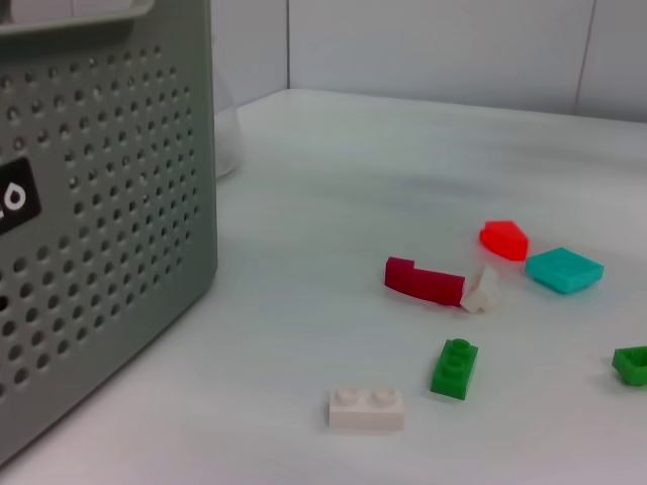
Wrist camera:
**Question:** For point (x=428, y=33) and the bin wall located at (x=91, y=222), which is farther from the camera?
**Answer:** Point (x=428, y=33).

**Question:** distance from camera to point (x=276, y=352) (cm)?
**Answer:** 31.1 cm.

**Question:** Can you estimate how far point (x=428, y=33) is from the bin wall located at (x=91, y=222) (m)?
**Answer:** 0.676 m.

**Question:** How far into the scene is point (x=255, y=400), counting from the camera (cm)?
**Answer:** 27.7 cm.

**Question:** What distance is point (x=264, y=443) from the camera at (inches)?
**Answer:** 10.0 in.

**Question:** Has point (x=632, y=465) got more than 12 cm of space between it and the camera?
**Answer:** Yes.

